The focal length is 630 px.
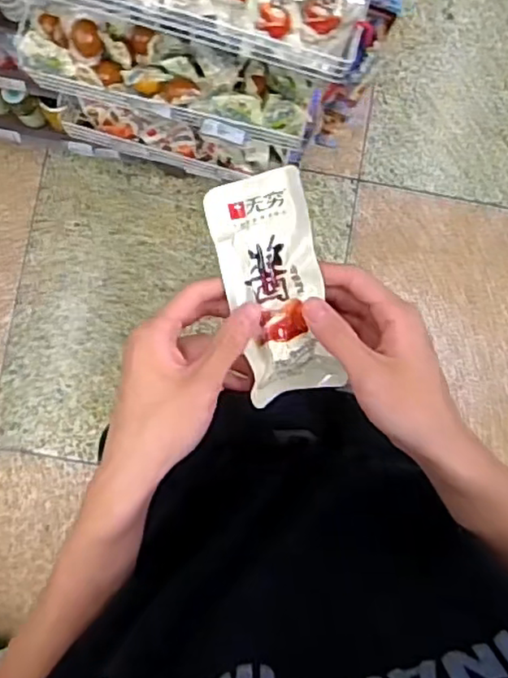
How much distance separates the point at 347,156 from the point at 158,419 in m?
1.381

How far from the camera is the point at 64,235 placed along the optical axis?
1.608 meters

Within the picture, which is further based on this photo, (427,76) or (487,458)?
(427,76)

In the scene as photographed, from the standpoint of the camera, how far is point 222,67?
803mm

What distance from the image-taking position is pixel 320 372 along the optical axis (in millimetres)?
445

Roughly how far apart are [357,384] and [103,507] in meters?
0.177

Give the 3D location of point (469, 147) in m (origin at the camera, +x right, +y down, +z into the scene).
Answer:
(0.584, -0.520, 1.654)

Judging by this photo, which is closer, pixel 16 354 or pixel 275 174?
pixel 275 174

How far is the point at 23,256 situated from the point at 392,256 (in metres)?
0.947

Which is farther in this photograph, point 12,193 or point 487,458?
point 12,193

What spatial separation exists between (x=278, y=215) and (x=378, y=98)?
4.495 ft

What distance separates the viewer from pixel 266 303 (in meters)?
0.434

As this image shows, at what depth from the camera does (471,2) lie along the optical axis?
1.656 metres

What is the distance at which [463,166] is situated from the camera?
165.1 centimetres

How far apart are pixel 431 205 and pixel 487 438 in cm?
63.5

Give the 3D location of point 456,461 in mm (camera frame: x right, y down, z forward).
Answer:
(130, 78, 407)

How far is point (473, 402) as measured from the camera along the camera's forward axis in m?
1.658

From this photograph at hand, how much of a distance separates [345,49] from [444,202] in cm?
110.6

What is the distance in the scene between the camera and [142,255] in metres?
1.592

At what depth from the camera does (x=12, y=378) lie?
62.53 inches

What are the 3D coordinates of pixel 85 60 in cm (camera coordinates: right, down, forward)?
(-21.8, -36.1, 79.9)
